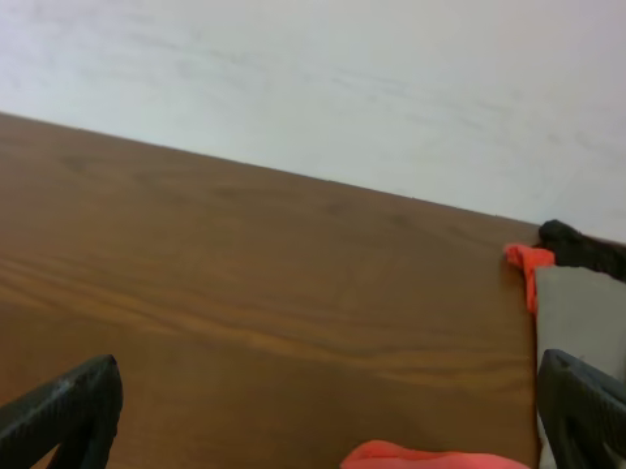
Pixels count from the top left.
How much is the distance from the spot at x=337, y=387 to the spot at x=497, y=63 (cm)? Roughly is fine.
It comes to 44cm.
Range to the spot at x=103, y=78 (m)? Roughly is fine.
0.58m from the camera.
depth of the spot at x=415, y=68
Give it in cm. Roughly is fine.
53cm or so.
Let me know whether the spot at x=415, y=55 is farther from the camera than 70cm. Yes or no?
No.
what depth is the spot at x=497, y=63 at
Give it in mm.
The camera is 516mm from the spot at x=497, y=63.
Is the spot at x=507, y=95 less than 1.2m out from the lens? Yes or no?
Yes.
